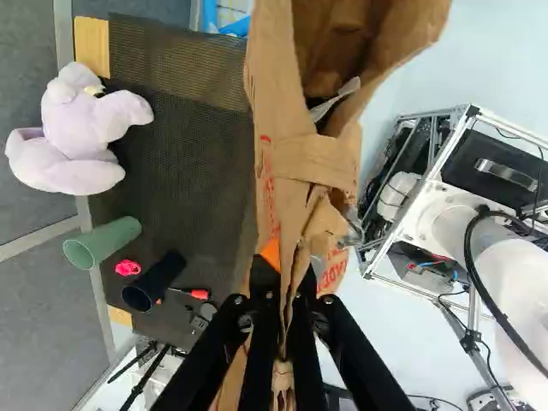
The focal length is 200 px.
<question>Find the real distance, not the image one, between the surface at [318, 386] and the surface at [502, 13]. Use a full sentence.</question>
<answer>distance from the surface at [318, 386] to the surface at [502, 13] is roughly 135.2 centimetres</answer>
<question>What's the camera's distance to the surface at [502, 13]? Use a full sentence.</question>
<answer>The surface at [502, 13] lies at roughly 71.8 centimetres from the camera.</answer>
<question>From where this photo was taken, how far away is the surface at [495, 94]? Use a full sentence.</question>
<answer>The range from the camera to the surface at [495, 94] is 82.8 centimetres.</answer>
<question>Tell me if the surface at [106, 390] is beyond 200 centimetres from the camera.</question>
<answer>no</answer>
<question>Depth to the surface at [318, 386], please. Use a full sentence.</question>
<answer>The distance between the lens and the surface at [318, 386] is 8.2 centimetres.</answer>
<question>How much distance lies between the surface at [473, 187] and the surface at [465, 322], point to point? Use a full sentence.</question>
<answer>The 3D distance between the surface at [473, 187] and the surface at [465, 322] comes to 40.6 centimetres.</answer>
